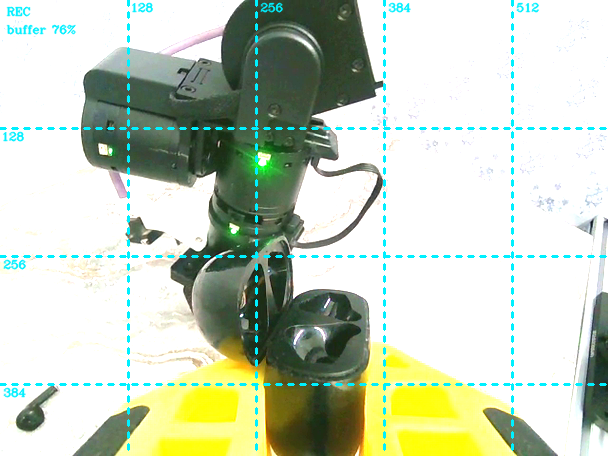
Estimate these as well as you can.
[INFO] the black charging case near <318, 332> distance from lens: 3.1 inches
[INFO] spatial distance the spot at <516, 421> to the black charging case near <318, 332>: 1.5 inches
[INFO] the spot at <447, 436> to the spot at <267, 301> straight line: 1.6 inches
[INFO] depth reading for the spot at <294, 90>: 6.5 inches
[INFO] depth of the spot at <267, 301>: 3.1 inches
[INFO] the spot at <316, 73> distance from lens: 6.3 inches
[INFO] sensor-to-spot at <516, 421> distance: 2.2 inches
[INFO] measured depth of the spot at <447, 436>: 2.2 inches
